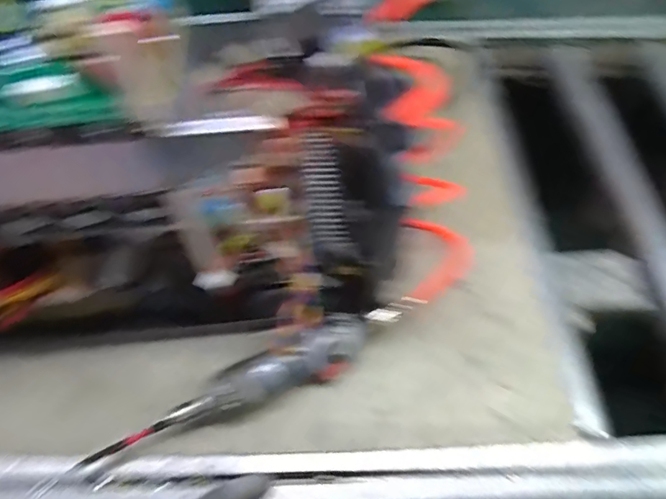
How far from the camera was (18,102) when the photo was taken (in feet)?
0.88

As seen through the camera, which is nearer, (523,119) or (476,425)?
(476,425)

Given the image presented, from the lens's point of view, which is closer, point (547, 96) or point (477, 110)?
point (477, 110)

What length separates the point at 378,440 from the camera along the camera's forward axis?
40.9cm

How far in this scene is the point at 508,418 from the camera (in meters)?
0.41

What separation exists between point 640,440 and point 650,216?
31.1 centimetres

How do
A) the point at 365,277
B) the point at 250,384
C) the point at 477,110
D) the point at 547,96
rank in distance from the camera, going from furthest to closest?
1. the point at 547,96
2. the point at 477,110
3. the point at 365,277
4. the point at 250,384

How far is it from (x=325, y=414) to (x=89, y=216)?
10.21 inches

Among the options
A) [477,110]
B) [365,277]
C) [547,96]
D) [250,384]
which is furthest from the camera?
[547,96]

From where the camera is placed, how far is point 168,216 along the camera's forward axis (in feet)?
1.20

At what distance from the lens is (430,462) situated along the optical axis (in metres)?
0.40

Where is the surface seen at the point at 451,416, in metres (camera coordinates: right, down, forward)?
(0.106, 0.150, 0.415)

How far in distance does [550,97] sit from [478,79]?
18.5 cm

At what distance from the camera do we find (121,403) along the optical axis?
0.43 metres

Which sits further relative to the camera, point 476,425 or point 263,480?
point 476,425

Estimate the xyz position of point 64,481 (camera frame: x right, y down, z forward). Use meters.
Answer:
(-0.229, 0.199, 0.395)

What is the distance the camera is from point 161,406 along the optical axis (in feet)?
1.39

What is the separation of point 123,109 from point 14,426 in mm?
328

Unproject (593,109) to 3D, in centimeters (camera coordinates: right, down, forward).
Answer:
(38.0, -20.5, 67.6)

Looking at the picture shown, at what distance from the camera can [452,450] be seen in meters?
0.40

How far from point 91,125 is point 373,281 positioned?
269mm

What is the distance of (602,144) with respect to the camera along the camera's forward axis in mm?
657

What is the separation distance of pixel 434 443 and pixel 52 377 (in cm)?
35.9
